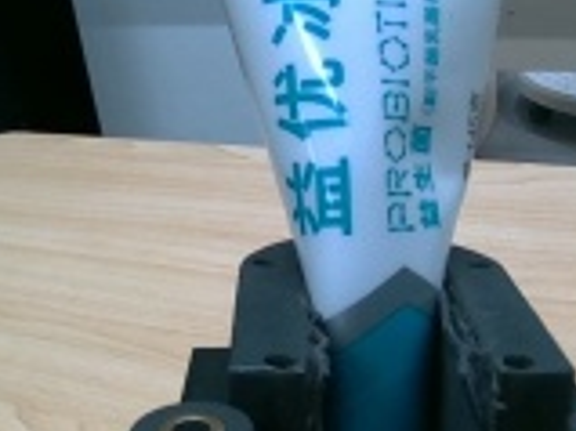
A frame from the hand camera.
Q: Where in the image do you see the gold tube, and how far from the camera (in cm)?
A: no gold tube visible
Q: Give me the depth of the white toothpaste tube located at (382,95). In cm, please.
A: 8.1
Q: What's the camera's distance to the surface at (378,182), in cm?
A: 8.3
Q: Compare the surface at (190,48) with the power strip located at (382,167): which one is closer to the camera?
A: not in view
